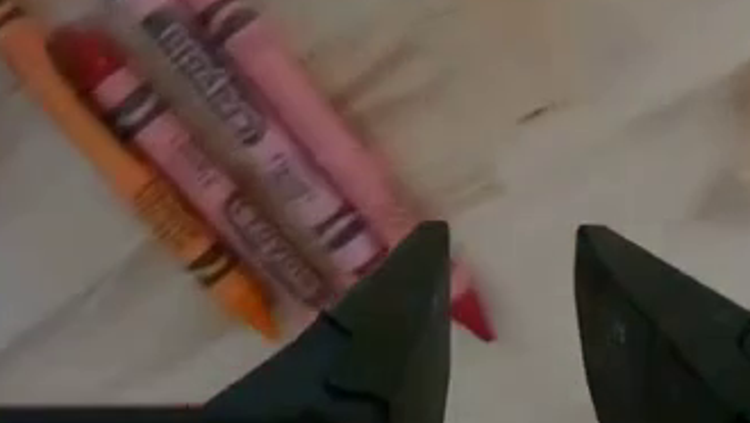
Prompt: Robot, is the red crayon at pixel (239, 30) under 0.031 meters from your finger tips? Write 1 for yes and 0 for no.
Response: 0

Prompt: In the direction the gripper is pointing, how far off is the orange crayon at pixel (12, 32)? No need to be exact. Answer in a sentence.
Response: Looking down the gripper's axis, the fingertips are behind the orange crayon at pixel (12, 32) by 0.03 meters.

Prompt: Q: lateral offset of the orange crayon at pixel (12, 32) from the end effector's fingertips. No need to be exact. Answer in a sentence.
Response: To line the gripper up with the orange crayon at pixel (12, 32), it needs to move 0.09 meters to the left.

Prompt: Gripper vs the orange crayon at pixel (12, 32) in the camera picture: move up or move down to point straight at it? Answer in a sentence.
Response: To aim directly at the orange crayon at pixel (12, 32), the end effector must shift, in its own camera frame, up.

